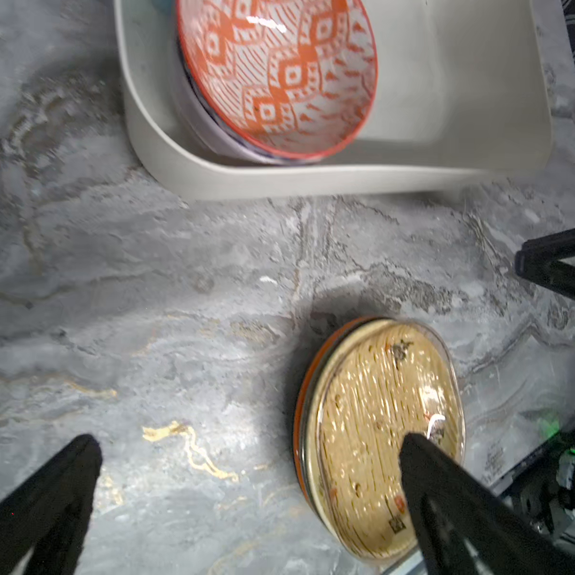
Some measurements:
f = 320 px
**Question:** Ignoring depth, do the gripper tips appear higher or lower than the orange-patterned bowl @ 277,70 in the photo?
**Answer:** lower

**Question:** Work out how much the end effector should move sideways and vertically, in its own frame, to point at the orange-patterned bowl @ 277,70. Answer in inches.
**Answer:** right 0.8 in / up 4.0 in

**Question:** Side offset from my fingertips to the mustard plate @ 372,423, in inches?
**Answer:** right 3.7 in

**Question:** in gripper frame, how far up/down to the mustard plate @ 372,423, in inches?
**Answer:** down 4.7 in

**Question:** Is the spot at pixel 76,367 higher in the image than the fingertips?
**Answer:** yes

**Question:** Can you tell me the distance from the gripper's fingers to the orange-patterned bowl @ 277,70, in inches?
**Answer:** 8.5 in

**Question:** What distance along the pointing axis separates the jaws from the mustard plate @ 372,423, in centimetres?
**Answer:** 10.7 cm

